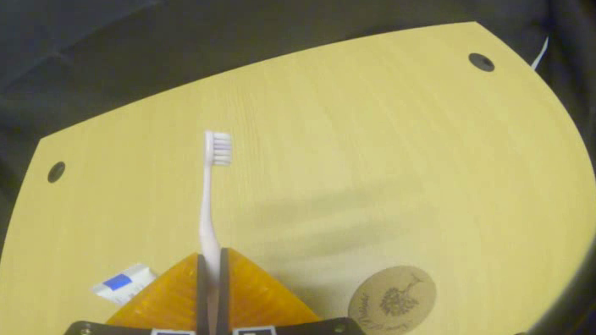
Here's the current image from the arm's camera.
What's the range from the camera to the point at column 318, row 116?
Answer: about 15.8 in
Guess how far the point at column 93, row 62 is from the lens.
Answer: about 16.5 in
In this picture, how far from the camera is the point at column 89, row 327?
Answer: about 2.2 in
Distance of the point at column 376, row 199 from the lens?
Answer: about 12.4 in
Estimate the camera's range to the point at column 157, row 205.
Answer: about 14.2 in
